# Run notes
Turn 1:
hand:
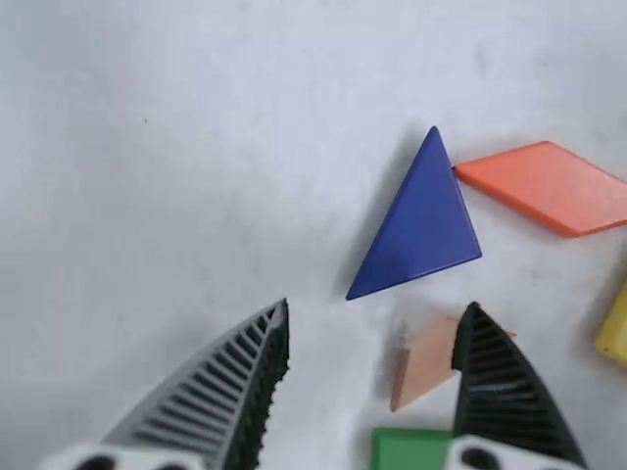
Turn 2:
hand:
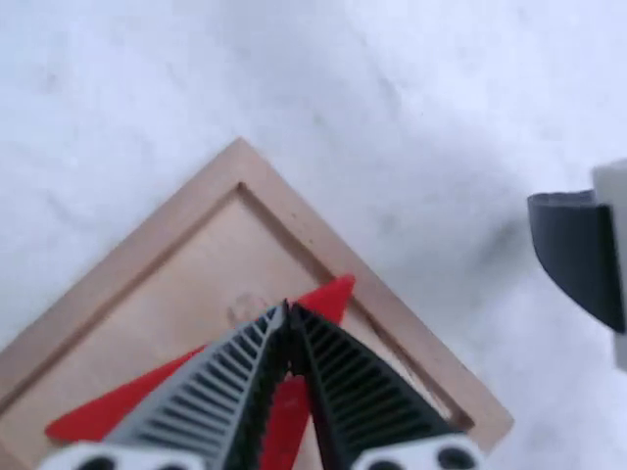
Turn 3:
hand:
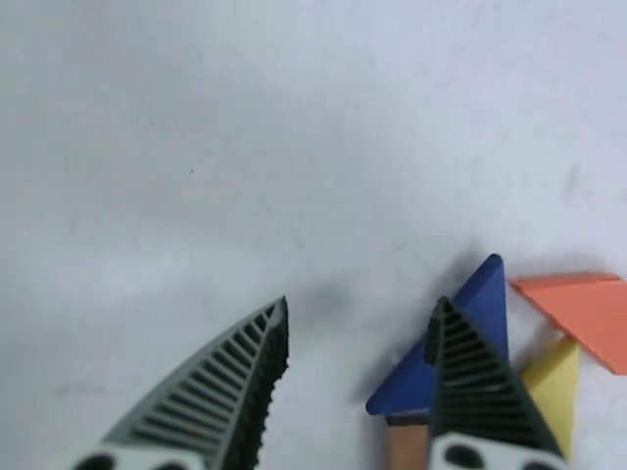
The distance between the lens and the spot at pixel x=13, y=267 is 13.3 centimetres.
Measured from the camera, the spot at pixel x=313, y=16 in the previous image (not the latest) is 13.2 centimetres away.
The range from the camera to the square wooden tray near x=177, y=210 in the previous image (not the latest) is 12.0 centimetres.
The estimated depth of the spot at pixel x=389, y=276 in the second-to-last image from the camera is 13.3 centimetres.
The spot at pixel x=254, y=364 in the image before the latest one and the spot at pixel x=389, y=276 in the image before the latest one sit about 5.2 centimetres from each other.
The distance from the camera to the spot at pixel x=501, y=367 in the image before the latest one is 13.5 centimetres.
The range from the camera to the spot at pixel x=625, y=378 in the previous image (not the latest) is 13.8 centimetres.
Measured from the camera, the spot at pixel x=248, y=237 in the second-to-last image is 12.3 centimetres away.
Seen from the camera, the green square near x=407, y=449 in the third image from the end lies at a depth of 13.7 centimetres.
